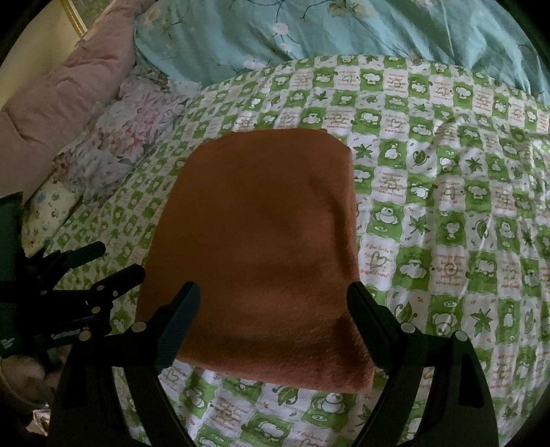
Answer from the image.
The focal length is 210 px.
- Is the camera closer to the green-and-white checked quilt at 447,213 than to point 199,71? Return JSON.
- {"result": true}
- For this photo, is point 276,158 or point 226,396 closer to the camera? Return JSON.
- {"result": "point 226,396"}
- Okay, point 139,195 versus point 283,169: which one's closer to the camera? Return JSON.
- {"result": "point 283,169"}
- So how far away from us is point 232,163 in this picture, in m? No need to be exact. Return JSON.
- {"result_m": 0.25}
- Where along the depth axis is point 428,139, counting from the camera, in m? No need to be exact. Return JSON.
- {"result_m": 0.21}
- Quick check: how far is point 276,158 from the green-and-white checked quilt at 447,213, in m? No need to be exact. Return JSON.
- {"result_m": 0.20}
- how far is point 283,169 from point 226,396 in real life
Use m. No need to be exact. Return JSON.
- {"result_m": 0.24}
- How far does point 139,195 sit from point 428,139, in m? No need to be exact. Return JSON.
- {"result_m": 0.51}
